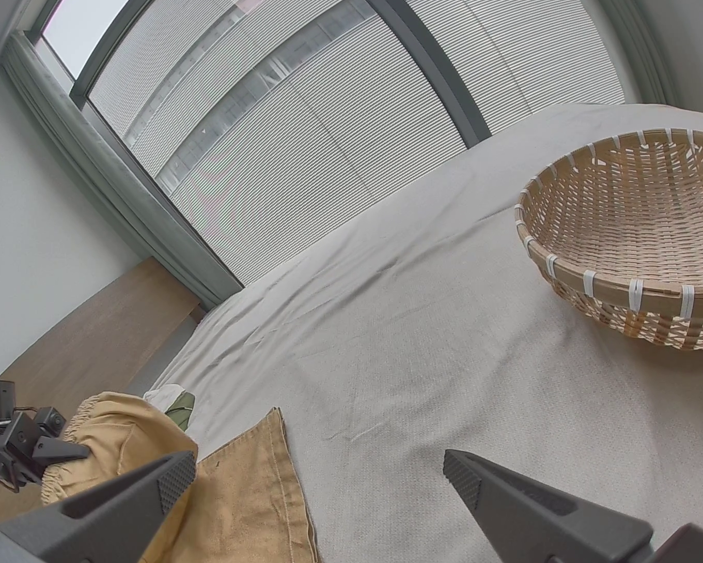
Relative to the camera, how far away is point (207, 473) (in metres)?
0.279

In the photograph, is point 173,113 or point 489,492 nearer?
point 489,492

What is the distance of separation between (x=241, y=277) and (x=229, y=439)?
48.22 inches

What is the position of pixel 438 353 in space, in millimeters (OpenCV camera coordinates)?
(92, 72, 268)

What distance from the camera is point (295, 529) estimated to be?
0.549 ft

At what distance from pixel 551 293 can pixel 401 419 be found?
0.191 metres

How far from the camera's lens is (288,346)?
47.5cm

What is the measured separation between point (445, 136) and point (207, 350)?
50.91 inches

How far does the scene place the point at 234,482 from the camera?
24.4 centimetres

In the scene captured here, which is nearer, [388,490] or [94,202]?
[388,490]

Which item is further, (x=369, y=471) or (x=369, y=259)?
(x=369, y=259)

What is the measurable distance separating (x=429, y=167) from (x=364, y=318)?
1.008 meters

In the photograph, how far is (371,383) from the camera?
285mm

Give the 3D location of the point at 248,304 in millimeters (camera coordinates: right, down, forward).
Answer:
(-387, 81, 962)

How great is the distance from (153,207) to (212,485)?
1.348m

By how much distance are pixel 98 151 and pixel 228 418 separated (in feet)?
4.914

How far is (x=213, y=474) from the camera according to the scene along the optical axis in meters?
0.273

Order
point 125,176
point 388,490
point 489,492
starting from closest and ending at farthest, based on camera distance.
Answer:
point 489,492 → point 388,490 → point 125,176

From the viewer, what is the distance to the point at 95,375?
2.330 ft

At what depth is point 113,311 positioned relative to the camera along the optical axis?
91.4 cm

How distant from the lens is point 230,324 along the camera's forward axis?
0.871 metres

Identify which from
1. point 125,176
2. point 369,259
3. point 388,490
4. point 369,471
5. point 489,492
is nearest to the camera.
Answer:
point 489,492

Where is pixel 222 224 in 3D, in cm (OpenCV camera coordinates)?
(-68.0, -31.9, 133.0)
